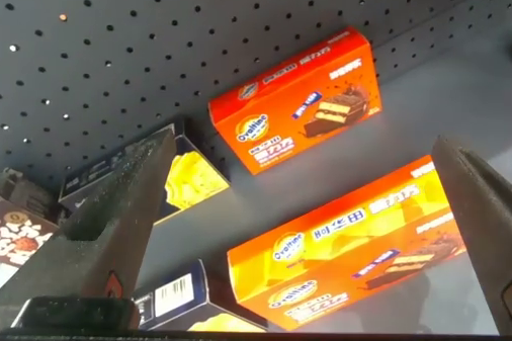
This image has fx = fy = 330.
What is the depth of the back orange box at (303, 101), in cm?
34.7
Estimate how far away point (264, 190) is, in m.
0.394
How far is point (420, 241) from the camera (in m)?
0.228
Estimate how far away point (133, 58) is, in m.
0.315
